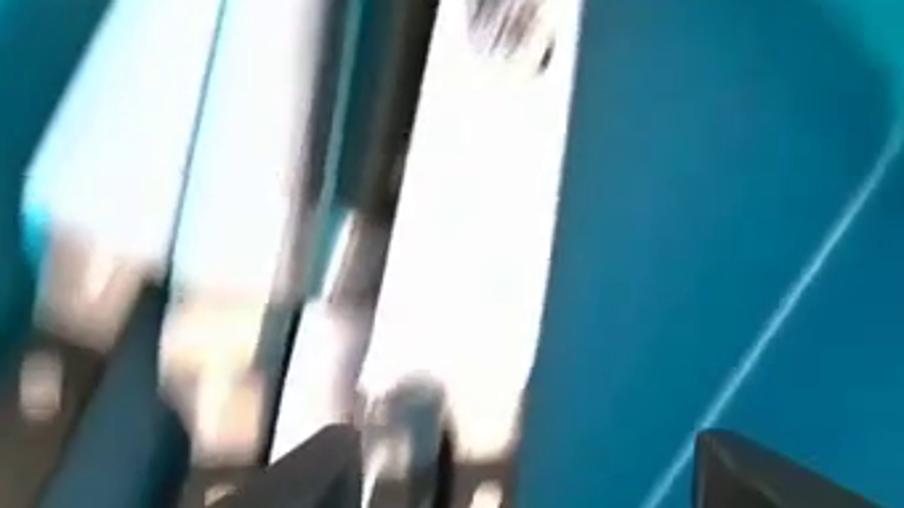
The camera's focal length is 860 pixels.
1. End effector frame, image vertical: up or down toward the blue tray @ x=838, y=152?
Up.
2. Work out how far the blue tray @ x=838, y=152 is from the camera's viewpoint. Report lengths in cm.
20 cm.
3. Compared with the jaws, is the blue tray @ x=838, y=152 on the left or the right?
Right.
